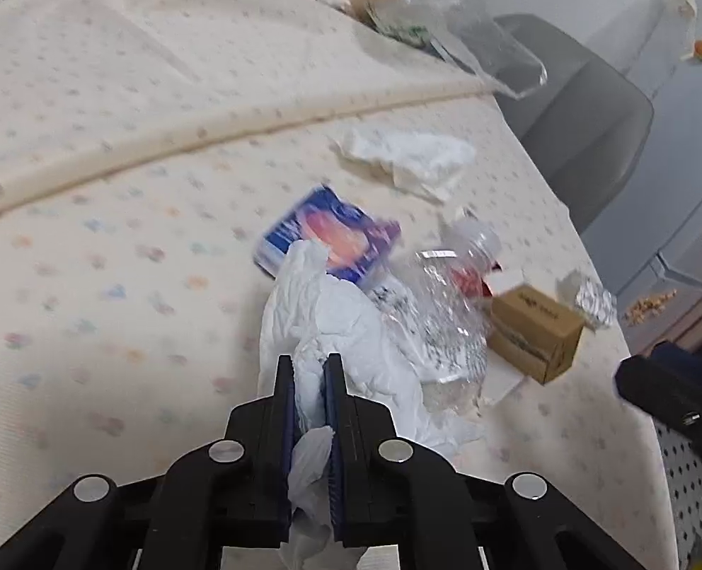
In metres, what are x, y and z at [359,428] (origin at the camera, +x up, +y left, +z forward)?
(-0.031, -0.002, 0.091)

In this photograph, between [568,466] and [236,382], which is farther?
[568,466]

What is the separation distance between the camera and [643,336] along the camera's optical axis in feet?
4.009

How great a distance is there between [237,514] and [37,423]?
11.0cm

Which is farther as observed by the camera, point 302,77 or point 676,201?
point 676,201

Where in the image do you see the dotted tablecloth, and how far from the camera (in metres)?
[23, 266], 0.155 metres

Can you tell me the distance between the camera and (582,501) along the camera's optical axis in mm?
198

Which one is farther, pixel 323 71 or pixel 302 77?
pixel 323 71

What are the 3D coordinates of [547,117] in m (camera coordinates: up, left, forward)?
(0.330, -0.406, 0.773)

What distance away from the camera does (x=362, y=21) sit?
55.4cm

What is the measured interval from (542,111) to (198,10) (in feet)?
2.258

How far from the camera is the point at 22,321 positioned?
0.463 feet

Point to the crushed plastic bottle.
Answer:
(448, 315)

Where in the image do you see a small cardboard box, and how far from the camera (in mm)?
(536, 333), 197 mm

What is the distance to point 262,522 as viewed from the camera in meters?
0.065

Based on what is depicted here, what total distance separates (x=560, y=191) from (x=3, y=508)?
0.847m

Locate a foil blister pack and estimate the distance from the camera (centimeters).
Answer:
[593, 301], 28.8 centimeters

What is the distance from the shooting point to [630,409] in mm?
265

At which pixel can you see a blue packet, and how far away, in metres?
(342,237), 0.224 metres

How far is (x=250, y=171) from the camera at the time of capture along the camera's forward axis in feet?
0.840

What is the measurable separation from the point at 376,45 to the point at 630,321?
43.37 inches

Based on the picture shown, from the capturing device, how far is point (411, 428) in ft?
0.416

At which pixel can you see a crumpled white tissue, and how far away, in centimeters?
(342, 344), 13.0 centimeters
